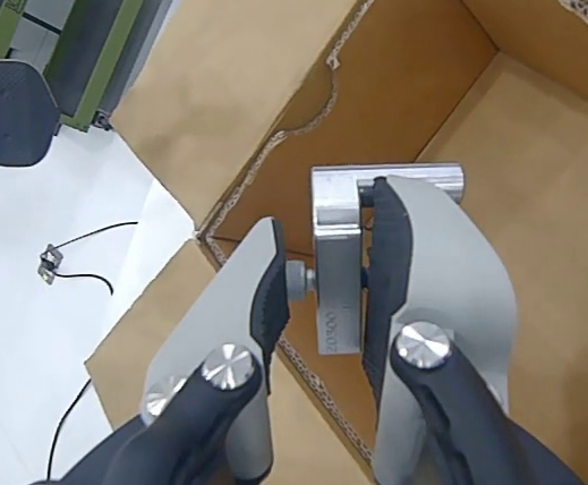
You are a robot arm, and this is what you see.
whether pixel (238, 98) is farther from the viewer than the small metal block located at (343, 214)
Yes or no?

yes

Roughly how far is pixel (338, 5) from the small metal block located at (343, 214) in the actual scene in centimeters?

~23.2 centimetres

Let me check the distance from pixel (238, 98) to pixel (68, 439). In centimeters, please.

~165.1 centimetres

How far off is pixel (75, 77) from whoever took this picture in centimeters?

~179.3 centimetres

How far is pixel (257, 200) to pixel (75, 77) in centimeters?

~166.7 centimetres

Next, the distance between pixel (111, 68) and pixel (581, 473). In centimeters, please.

~178.9 centimetres

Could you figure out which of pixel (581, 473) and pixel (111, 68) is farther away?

pixel (111, 68)

